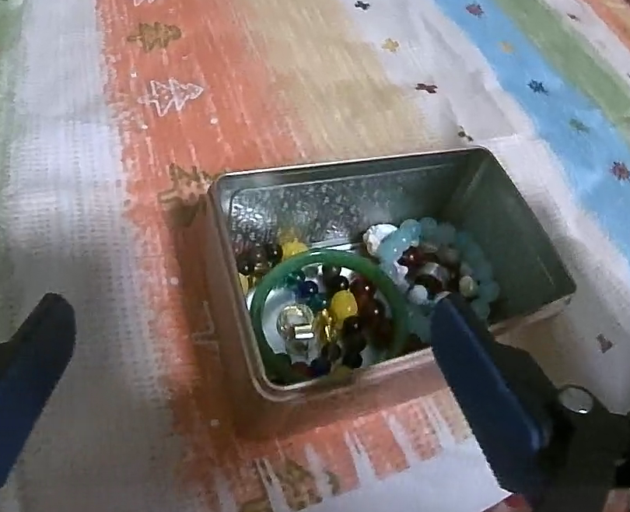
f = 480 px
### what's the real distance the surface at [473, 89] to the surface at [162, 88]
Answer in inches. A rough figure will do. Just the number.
10

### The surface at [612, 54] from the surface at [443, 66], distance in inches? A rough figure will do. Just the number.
12

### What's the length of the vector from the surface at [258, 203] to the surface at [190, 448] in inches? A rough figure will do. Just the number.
4

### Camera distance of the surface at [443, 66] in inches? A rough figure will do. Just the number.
15

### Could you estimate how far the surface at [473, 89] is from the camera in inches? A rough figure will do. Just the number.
14

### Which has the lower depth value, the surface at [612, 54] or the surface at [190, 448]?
surface at [190, 448]

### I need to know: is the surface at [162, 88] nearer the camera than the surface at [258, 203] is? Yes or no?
No

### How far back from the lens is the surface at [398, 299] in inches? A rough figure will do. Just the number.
9

